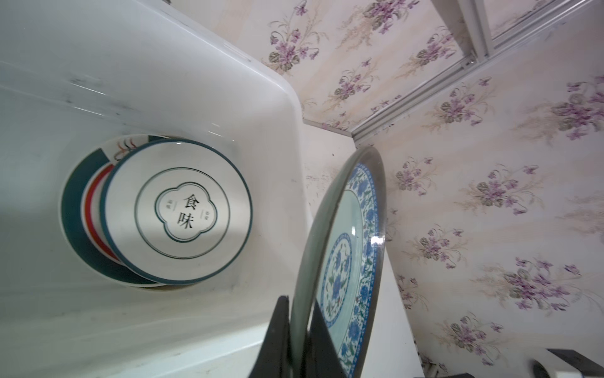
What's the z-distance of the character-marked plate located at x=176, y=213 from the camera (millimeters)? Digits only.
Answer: 285
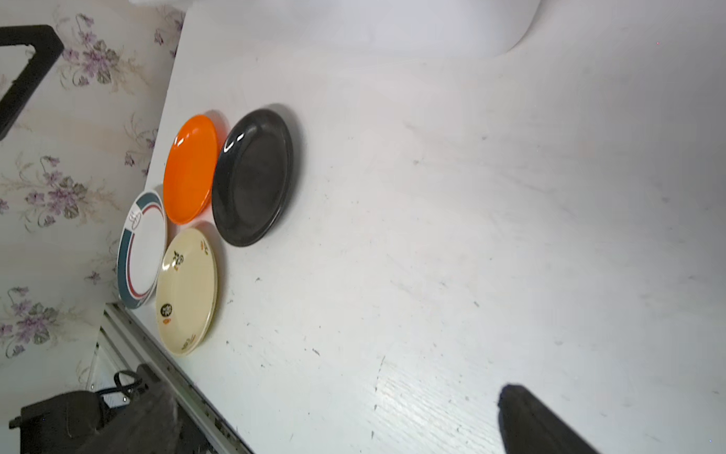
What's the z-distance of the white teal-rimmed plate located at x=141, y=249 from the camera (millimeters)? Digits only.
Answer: 569
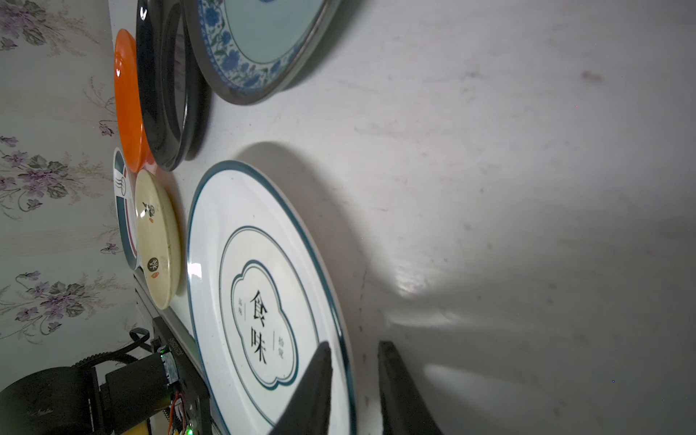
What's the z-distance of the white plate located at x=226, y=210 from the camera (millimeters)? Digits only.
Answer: 158
